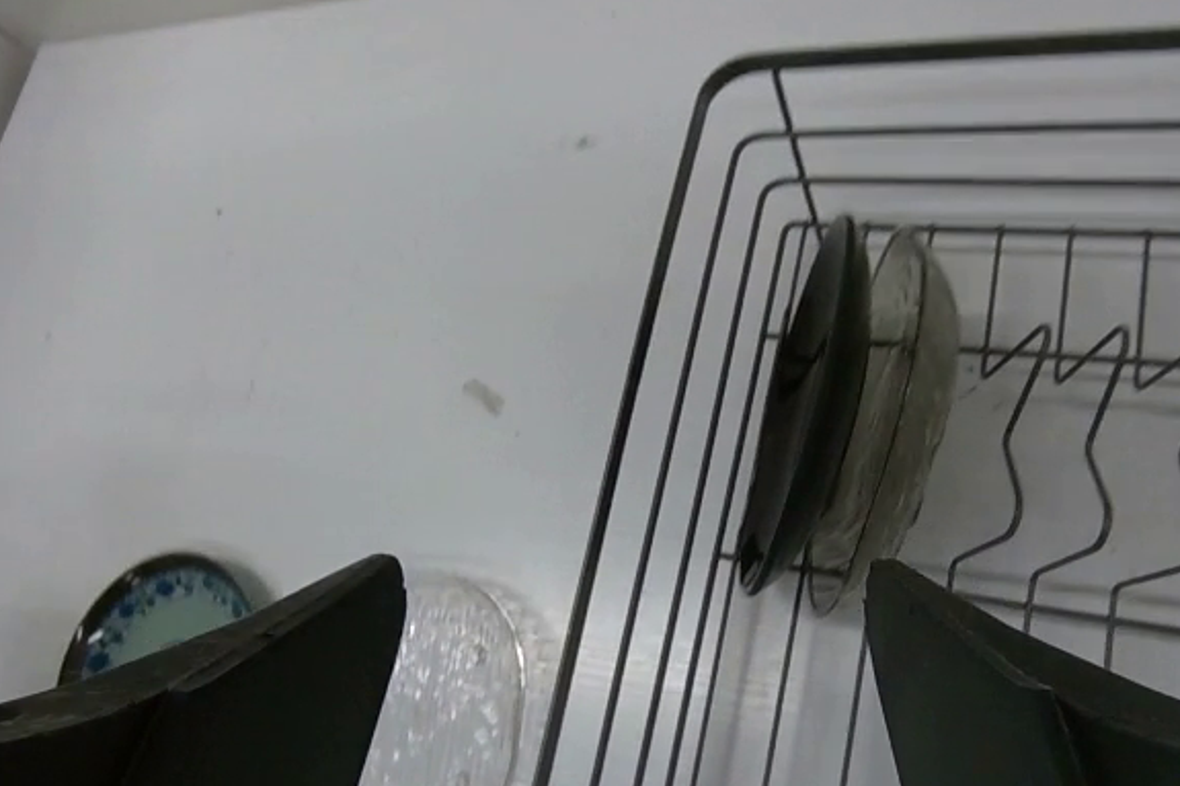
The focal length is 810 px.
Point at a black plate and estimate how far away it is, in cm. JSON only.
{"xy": [819, 366], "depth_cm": 25.3}
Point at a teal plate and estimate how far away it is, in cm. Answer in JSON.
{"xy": [173, 600], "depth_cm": 48.0}
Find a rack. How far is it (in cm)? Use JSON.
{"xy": [1111, 503], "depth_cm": 33.8}
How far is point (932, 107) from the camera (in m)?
0.418
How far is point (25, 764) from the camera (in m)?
0.063
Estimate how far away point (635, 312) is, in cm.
44.0
